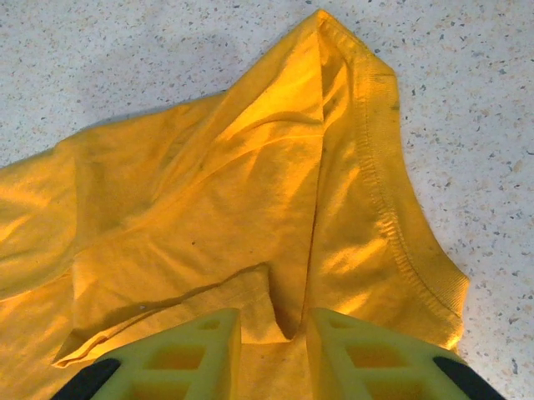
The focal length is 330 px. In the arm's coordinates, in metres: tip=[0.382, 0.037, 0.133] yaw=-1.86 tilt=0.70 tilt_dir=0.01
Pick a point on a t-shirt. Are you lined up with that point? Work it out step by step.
T-shirt: at (288, 308)
Going straight down, the gripper lands at: (317, 295)
Gap right in the picture ≈ -0.018 m
Gap up in the picture ≈ -0.009 m
Picture right, in the arm's axes = (cos(yaw), sin(yaw)) = (cos(-1.86), sin(-1.86)) = (-0.285, -0.958)
Picture up, in the arm's axes = (-sin(yaw), cos(yaw)) = (0.958, -0.285)
Move = gap right × picture right + gap up × picture up = -0.018 × (-0.285, -0.958) + (-0.009) × (0.958, -0.285) = (-0.003, 0.020) m
New position = tip + move = (0.382, 0.037) + (-0.003, 0.020) = (0.379, 0.057) m
Length of the move = √((-0.003)² + 0.020²) = 0.02022 m
Lined up (within 0.02 m)? 0.02022 ≥ 0.02, so no
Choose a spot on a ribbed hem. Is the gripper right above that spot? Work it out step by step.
Ribbed hem: at (392, 217)
Going straight down, the gripper lands at: (317, 295)
Gap right in the picture ≈ 0.048 m
Gap up in the picture ≈ 0.046 m
Picture right, in the arm's axes = (cos(yaw), sin(yaw)) = (cos(-1.86), sin(-1.86)) = (-0.285, -0.958)
Picture up, in the arm's axes = (-sin(yaw), cos(yaw)) = (0.958, -0.285)
Move = gap right × picture right + gap up × picture up = 0.048 × (-0.285, -0.958) + 0.046 × (0.958, -0.285) = (0.030, -0.059) m
New position = tip + move = (0.382, 0.037) + (0.030, -0.059) = (0.412, -0.022) m
Length of the move = √(0.030² + (-0.059)²) = 0.066 m
Lined up (within 0.02 m)? 0.066 ≥ 0.02, so no
